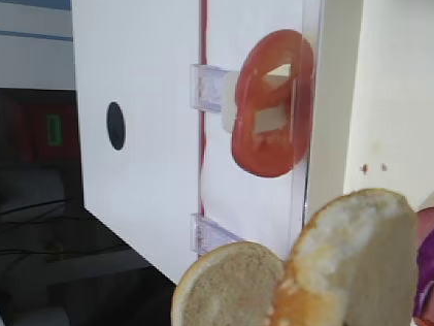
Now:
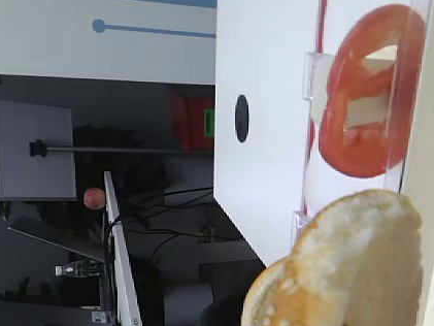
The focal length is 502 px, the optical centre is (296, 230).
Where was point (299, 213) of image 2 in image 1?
[197, 215]
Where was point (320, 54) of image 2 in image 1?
[205, 65]
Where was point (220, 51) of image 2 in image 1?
[79, 55]
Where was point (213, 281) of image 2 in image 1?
[66, 303]
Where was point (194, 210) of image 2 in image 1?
[40, 227]
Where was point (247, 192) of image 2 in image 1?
[131, 200]
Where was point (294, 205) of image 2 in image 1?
[191, 208]
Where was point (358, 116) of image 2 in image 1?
[262, 124]
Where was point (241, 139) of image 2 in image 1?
[117, 147]
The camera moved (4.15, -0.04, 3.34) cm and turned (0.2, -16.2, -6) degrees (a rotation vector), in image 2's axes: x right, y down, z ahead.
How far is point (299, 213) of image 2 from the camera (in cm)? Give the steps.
In image 1: (197, 215)
Lens distortion: small
Without the rotation = (197, 215) rotated by (-0.2, 16.2, 6) degrees = (342, 214)
Disparity in x = 342 - 299 = 43 px
Pixels from centre = 342 - 296 = 46 px
Depth = (focal length * move right - pixels from centre * move ahead) / disparity = (502 * 4.15 - 46 * 3.34) / 43 = (2083.3 - 153.64) / 43 = 1929.66 / 43 = 44.9 cm
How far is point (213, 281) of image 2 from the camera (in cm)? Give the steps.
In image 1: (66, 303)
Lens distortion: small
Without the rotation = (66, 303) rotated by (-0.2, 16.2, 6) degrees = (216, 283)
Disparity in x = 216 - 213 = 3 px, too small to triangulate
Depth by eye ~ 330.9 cm
